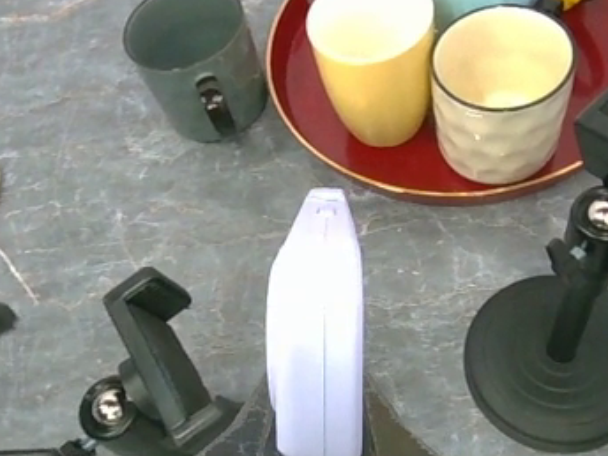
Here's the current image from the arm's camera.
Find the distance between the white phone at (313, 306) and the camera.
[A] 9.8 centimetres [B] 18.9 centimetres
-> [A]
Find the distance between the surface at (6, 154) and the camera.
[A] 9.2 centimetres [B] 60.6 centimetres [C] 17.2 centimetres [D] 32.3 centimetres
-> [B]
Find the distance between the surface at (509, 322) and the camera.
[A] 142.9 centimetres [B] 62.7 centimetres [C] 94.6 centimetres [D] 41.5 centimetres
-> [D]
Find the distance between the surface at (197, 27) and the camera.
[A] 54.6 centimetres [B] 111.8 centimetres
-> [A]
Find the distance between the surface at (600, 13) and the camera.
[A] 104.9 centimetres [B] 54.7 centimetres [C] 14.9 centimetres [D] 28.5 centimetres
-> [B]
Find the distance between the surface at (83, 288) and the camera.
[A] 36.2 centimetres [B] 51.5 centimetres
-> [B]
